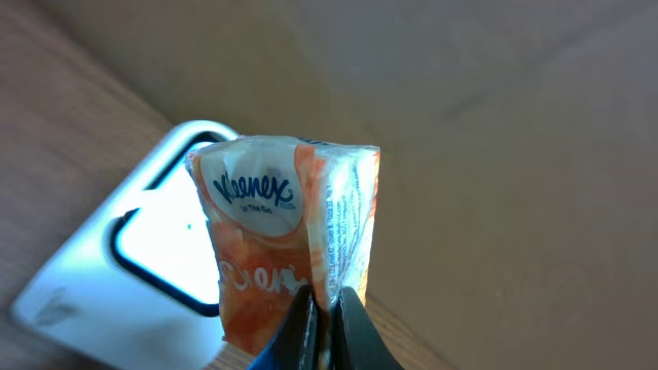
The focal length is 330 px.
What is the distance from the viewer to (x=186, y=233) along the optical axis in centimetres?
16.8

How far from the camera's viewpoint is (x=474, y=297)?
352mm

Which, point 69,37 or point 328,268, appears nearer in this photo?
point 328,268

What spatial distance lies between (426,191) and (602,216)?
0.434 ft

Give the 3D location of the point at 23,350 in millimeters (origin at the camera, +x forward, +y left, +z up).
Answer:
(162, 148, -82)

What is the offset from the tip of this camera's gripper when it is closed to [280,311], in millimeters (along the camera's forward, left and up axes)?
(12, 15, -7)

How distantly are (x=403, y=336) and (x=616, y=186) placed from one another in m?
0.245

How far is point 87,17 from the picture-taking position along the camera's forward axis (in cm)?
24.5

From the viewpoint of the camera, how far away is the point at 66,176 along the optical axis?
207mm

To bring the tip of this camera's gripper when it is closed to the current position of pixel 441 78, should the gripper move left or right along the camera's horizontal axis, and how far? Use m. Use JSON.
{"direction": "right", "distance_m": 0.075}

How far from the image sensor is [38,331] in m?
0.167

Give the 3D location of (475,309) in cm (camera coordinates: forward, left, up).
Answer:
(36.5, -16.5, -13.9)

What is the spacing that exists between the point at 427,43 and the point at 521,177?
12.4 cm

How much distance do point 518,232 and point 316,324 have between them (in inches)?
10.33

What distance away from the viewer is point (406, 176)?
0.271m

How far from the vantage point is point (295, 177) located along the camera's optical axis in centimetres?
8.4

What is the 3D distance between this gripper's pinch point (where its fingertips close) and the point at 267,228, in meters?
0.027

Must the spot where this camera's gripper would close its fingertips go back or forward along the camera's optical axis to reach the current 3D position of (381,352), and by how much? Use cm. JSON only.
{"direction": "back", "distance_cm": 3.5}

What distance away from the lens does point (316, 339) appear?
7.7 centimetres

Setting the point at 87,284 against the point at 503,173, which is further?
the point at 503,173

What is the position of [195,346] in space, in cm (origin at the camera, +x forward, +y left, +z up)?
(17.0, 6.7, -8.4)

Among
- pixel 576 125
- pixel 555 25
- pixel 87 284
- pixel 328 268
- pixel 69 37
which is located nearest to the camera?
pixel 328 268

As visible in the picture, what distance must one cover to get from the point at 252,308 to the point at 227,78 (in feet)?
0.627

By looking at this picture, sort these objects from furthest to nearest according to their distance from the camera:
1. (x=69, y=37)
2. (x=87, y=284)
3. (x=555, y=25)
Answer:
(x=69, y=37)
(x=555, y=25)
(x=87, y=284)

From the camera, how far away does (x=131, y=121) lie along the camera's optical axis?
0.253 m

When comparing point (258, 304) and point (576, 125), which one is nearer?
point (258, 304)

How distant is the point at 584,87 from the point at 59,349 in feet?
1.075
